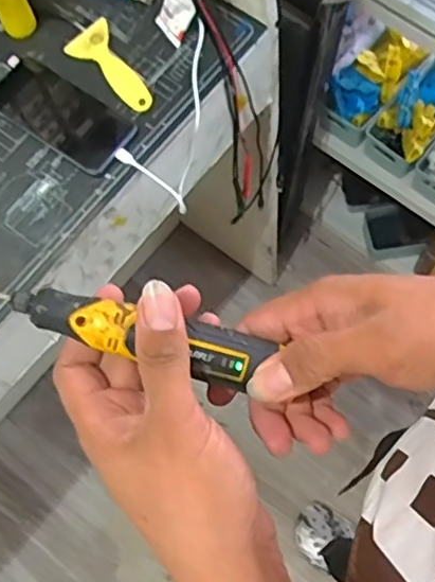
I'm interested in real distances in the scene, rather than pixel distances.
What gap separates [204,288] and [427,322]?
121.9cm

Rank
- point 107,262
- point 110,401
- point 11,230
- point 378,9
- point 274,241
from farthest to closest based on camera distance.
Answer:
point 274,241 > point 378,9 > point 107,262 > point 11,230 > point 110,401

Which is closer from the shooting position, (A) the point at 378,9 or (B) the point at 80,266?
(B) the point at 80,266

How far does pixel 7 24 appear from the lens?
72.0 cm

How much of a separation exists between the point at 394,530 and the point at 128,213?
0.51 meters

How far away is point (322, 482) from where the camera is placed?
129.5 cm

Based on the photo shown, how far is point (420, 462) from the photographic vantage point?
33.4 centimetres

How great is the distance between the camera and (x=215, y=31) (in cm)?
66.9

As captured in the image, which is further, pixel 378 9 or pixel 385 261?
pixel 385 261

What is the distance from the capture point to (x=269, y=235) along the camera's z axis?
1222 mm

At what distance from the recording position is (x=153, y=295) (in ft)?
0.95

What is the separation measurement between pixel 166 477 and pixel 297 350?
3.24 inches

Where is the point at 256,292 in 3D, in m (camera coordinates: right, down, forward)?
(0.090, 0.005, 1.453)

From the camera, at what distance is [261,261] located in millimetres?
1354

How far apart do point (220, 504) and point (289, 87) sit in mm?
858

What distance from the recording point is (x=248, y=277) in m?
1.46

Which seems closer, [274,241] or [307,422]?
[307,422]

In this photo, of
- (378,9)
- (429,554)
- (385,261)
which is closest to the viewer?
(429,554)

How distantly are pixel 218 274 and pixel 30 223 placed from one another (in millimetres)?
830

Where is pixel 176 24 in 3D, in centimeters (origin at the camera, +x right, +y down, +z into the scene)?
(-4.3, -28.2, 71.5)

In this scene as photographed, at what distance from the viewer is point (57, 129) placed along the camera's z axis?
109.5 centimetres

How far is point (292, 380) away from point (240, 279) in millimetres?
1172

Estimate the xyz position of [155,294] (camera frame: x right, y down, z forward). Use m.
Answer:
(-0.028, 0.002, 0.291)
